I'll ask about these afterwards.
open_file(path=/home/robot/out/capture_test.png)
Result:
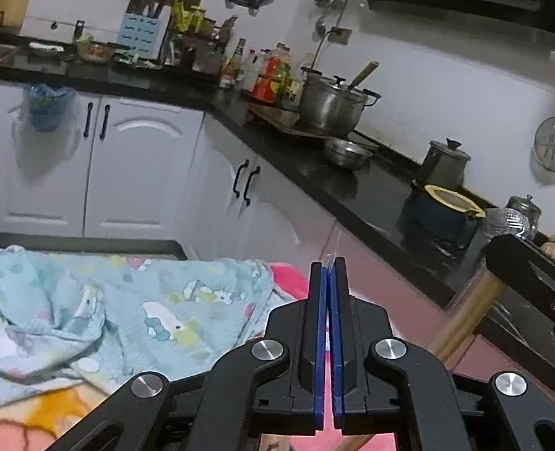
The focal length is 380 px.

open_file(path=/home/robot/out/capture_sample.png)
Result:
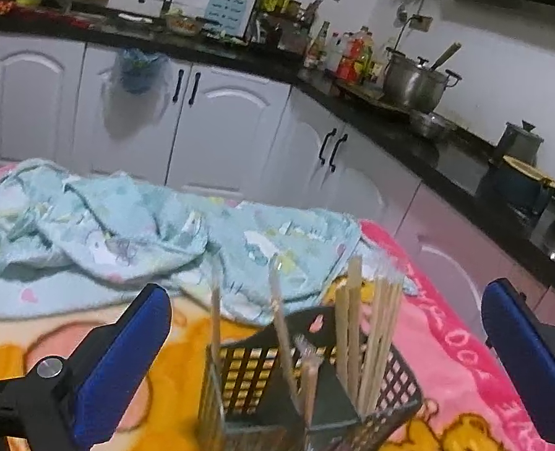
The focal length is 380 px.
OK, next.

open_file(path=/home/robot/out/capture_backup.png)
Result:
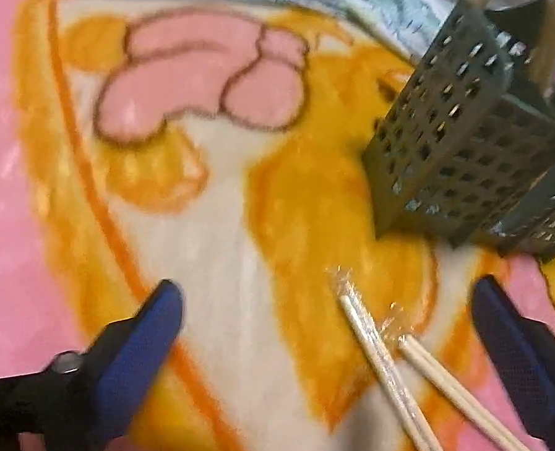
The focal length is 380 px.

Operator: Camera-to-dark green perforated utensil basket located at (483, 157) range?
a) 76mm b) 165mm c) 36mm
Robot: b) 165mm
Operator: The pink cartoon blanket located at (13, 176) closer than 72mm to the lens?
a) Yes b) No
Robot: b) No
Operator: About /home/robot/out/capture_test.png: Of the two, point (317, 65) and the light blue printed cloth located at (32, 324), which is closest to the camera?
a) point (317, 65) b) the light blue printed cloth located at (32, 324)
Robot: b) the light blue printed cloth located at (32, 324)
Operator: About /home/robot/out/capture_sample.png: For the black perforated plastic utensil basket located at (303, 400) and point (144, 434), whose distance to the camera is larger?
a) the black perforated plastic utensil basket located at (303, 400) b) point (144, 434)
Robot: b) point (144, 434)
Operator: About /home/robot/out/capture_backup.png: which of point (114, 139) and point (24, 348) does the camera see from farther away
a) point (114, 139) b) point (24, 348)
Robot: a) point (114, 139)
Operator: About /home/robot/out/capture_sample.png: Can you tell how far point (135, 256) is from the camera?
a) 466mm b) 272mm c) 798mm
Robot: a) 466mm
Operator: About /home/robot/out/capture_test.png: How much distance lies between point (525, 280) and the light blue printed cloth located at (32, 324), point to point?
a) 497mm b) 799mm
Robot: a) 497mm
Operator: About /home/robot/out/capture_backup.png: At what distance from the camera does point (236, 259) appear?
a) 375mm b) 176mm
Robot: b) 176mm
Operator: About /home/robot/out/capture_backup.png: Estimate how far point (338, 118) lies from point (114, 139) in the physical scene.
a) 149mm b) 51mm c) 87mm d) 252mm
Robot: a) 149mm
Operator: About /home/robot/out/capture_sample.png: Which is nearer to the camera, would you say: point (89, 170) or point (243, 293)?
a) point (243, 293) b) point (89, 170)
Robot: a) point (243, 293)
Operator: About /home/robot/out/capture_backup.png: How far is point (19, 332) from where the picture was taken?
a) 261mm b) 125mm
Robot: b) 125mm
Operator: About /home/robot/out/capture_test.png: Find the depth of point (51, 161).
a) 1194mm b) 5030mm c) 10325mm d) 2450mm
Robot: a) 1194mm
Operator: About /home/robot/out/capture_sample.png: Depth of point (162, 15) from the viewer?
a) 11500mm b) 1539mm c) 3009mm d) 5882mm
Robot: b) 1539mm
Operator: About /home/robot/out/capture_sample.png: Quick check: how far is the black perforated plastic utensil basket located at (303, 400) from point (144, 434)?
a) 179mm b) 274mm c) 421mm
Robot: a) 179mm
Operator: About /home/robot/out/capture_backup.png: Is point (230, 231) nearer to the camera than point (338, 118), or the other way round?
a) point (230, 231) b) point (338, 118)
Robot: a) point (230, 231)
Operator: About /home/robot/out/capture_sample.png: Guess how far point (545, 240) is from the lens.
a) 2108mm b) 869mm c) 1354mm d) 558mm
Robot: d) 558mm
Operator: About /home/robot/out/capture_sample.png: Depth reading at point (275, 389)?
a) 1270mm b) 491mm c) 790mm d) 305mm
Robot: d) 305mm
